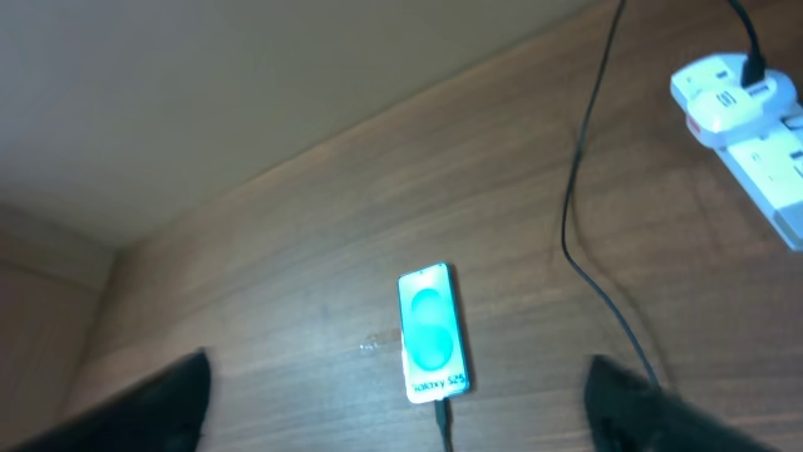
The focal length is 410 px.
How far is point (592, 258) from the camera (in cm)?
40.1
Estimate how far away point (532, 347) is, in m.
0.394
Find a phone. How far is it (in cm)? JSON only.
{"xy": [433, 355], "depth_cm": 43.5}
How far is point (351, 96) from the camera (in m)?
0.651
